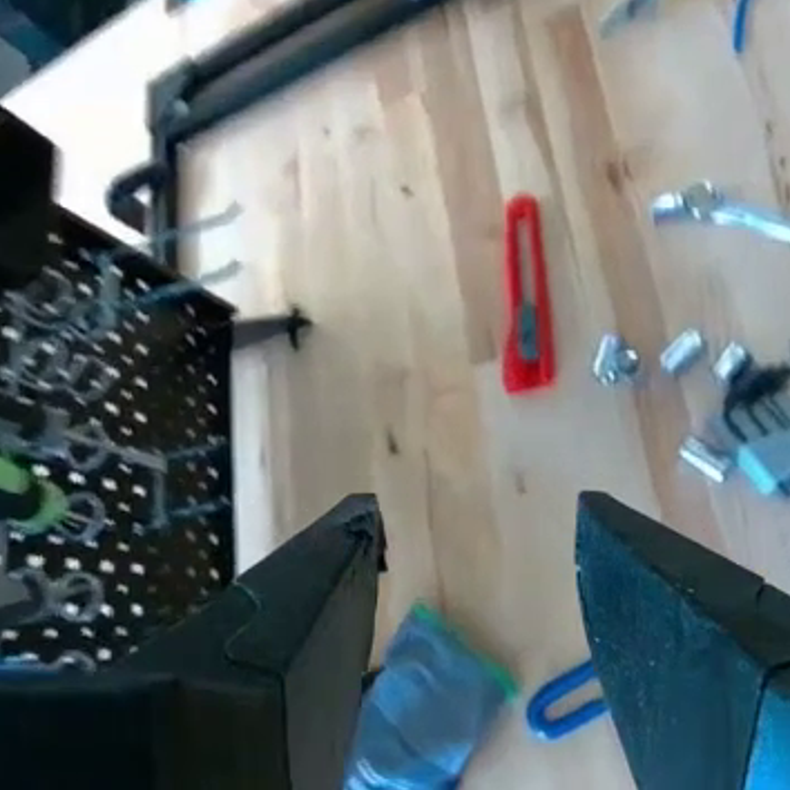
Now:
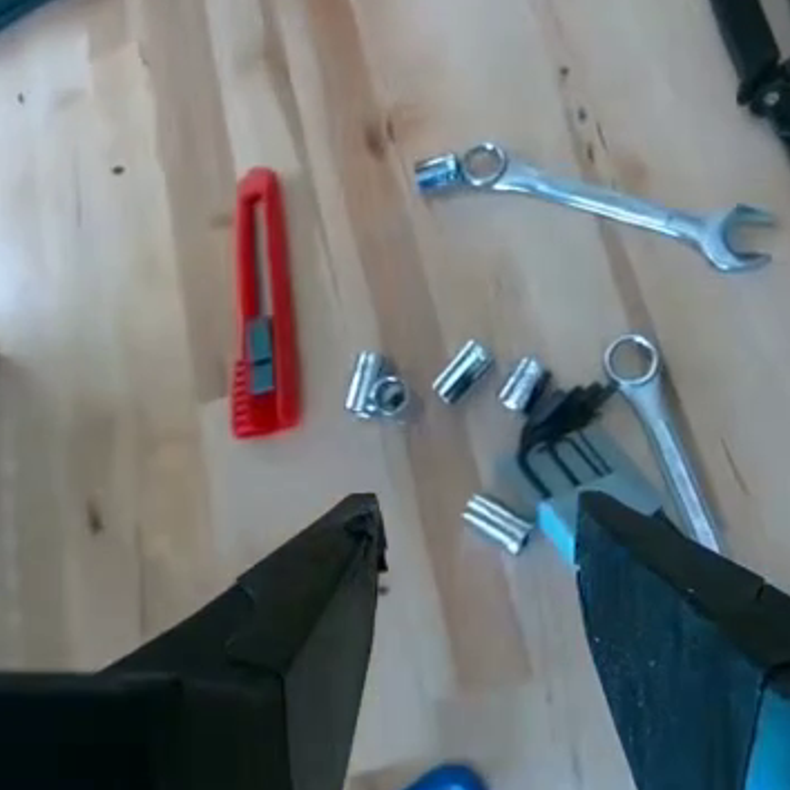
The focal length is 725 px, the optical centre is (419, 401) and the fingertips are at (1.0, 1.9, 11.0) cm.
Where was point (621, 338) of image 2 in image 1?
out of view
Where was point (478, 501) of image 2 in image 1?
[691, 442]
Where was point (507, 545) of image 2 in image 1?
[712, 475]
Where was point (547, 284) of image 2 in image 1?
[749, 289]
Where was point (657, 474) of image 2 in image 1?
out of view
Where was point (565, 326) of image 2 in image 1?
[761, 319]
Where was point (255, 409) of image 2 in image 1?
[519, 371]
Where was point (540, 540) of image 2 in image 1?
[737, 474]
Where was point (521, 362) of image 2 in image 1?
[728, 346]
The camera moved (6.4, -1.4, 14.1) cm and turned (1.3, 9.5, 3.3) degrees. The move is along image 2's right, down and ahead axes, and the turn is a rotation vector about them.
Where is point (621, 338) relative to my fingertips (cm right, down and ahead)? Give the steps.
Same point in image 1: out of view, so can't triangulate
Estimated depth ≈ 29.6 cm
Right of the camera = (x − centre x) × depth / focal length = (621 − 419) × 29.6 / 725 = 8.2 cm
Down from the camera = (y − centre y) × depth / focal length = (338 − 401) × 29.6 / 725 = -2.6 cm
From the fingertips = (right, down, depth) − fingertips = (8.2, -2.6, 29.6) − (1.0, 1.9, 11.0) = (7.2, -4.5, 18.6) cm
Between the fingers? no
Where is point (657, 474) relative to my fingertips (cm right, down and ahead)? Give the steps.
Same point in image 1: out of view, so can't triangulate
Estimated depth ≈ 28.2 cm
Right of the camera = (x − centre x) × depth / focal length = (657 − 419) × 28.2 / 725 = 9.3 cm
Down from the camera = (y − centre y) × depth / focal length = (474 − 401) × 28.2 / 725 = 2.8 cm
From the fingertips = (right, down, depth) − fingertips = (9.3, 2.8, 28.2) − (1.0, 1.9, 11.0) = (8.3, 0.9, 17.2) cm
Between the fingers? no
